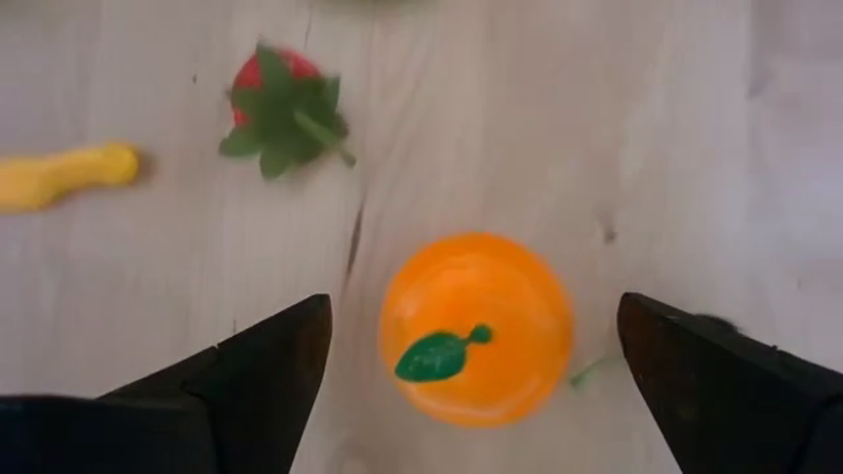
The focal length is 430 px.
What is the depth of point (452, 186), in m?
0.147
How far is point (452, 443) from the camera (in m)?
0.140
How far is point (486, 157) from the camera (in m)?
0.148
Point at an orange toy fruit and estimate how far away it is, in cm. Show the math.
Location: (476, 315)
Edges: (476, 233), (476, 425)
Size in the image = 425 − 233 = 192 px
Real size ≈ 4.8 cm
Depth = focal length × real size / size in the image = 430 × 4.8 / 192 = 10.8 cm
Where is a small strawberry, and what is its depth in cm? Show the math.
Location: (291, 129)
Edges: (270, 48), (289, 168)
Size in the image = √((289 − 270)² + (168 − 48)²) = 121 px
Real size ≈ 3.4 cm
Depth = focal length × real size / size in the image = 430 × 3.4 / 121 = 12.1 cm
